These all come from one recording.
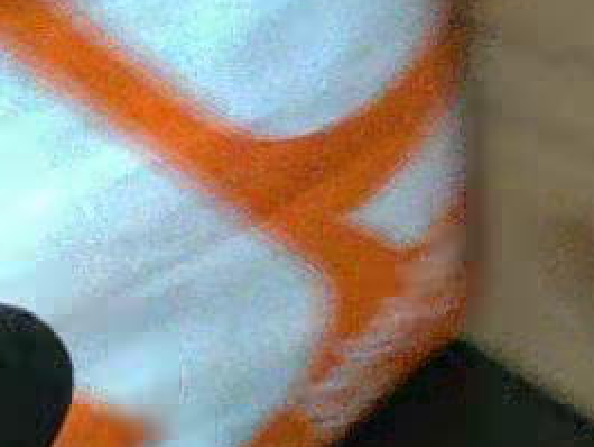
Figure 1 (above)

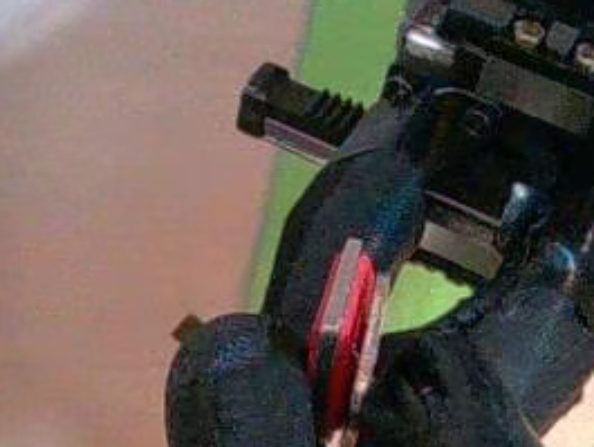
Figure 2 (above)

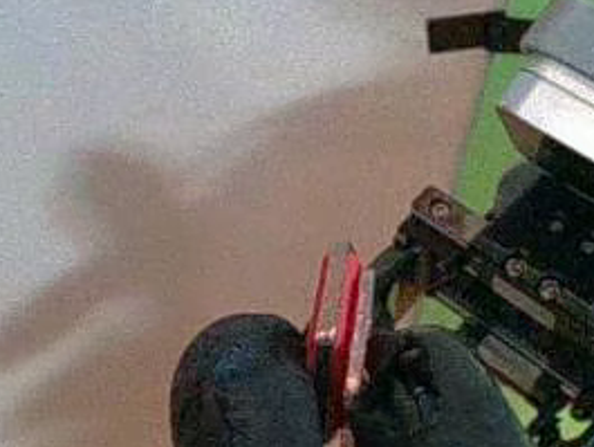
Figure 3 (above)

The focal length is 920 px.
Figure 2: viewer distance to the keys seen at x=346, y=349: 4 inches.
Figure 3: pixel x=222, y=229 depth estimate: 19 inches.
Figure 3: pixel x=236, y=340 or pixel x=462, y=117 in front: Pixel x=236, y=340.
